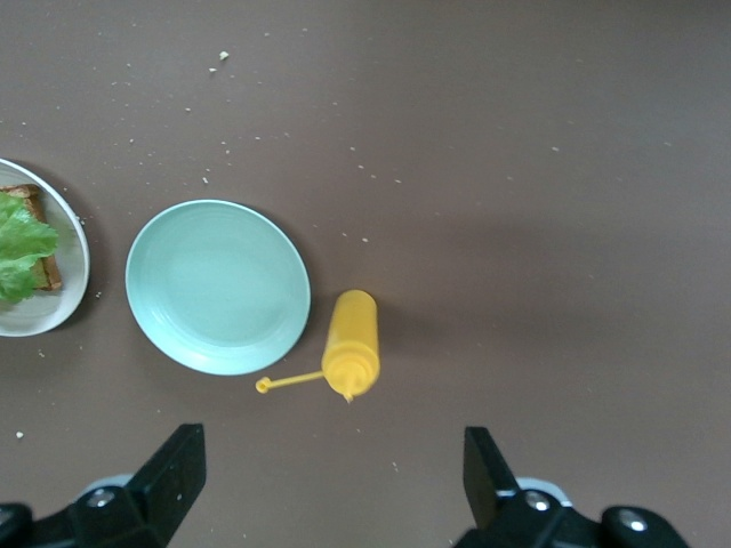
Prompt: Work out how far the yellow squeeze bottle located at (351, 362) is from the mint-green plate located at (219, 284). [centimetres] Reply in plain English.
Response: Best guess: 20.7 cm.

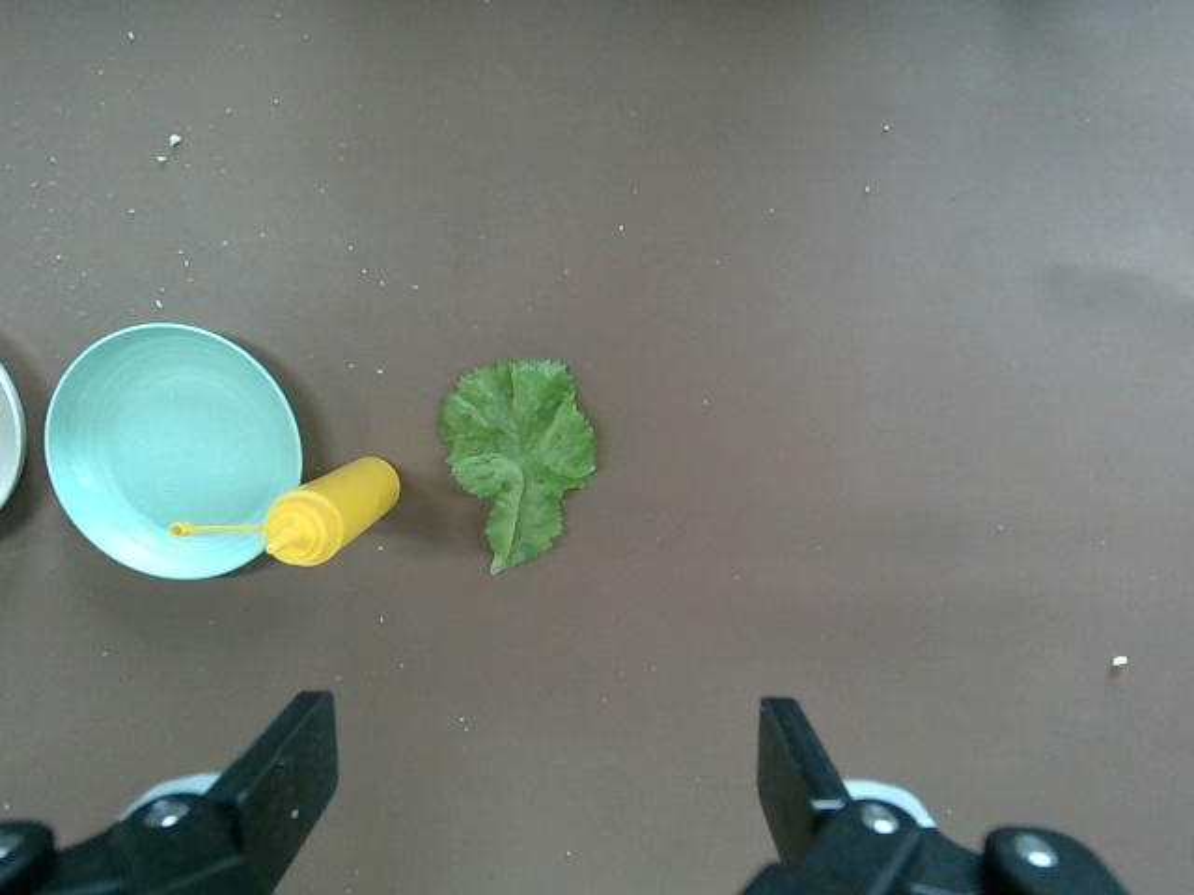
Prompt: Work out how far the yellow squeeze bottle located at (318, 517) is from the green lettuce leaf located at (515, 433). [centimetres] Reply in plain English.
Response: Best guess: 17.2 cm.

